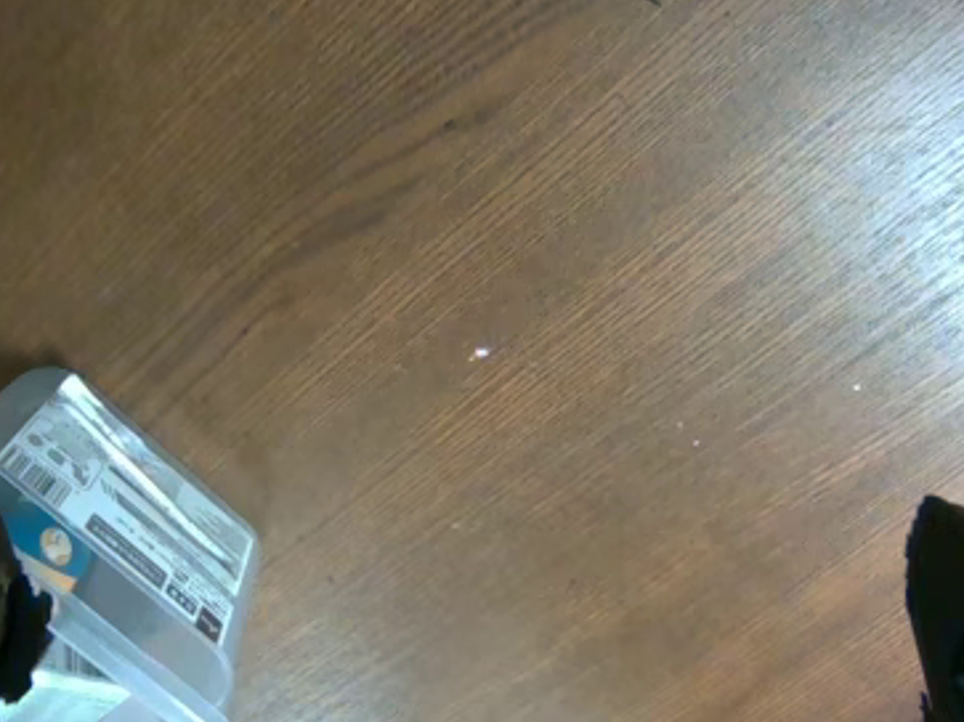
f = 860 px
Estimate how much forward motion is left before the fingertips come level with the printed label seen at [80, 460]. Approx. 15.0 centimetres.
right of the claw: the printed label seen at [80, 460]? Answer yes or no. no
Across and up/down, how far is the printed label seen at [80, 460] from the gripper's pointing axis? Left by 11.3 centimetres; down by 10.7 centimetres.
